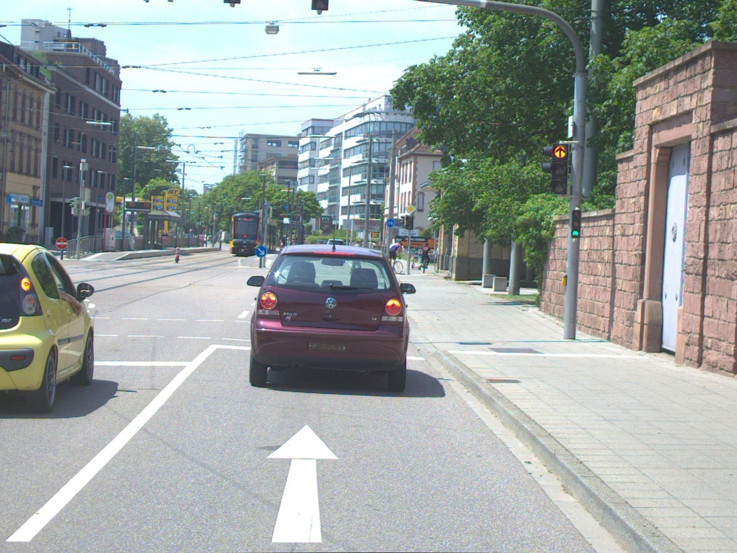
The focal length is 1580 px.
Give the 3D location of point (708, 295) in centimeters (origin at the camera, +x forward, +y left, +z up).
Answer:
(1913, -412, -23)

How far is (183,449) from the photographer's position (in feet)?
37.3

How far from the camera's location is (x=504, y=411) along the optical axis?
47.7ft

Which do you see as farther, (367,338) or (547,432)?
(367,338)

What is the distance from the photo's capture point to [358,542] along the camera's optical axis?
813 cm

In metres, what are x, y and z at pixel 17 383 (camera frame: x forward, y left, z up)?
(13.08, 2.91, -0.88)

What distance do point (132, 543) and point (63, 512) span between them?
98 centimetres

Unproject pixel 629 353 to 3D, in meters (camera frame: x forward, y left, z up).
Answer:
(21.91, -3.62, -1.05)

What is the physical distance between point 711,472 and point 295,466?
277 cm

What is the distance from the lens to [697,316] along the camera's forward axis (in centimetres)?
1960

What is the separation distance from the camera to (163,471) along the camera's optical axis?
10.4 m

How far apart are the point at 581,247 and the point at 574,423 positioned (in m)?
18.2

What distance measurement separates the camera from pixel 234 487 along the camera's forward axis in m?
9.84

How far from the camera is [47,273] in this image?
1353 centimetres

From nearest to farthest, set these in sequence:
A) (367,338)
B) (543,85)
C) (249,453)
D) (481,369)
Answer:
(249,453) → (367,338) → (481,369) → (543,85)

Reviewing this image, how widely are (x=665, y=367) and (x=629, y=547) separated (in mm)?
11066

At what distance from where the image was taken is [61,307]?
13.6m

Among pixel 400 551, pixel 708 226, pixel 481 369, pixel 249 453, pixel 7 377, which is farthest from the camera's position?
pixel 708 226

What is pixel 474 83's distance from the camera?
36177 millimetres

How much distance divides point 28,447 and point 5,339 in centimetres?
191

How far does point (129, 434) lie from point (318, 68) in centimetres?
5744

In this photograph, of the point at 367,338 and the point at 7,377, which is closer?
the point at 7,377

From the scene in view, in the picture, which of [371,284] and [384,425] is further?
[371,284]
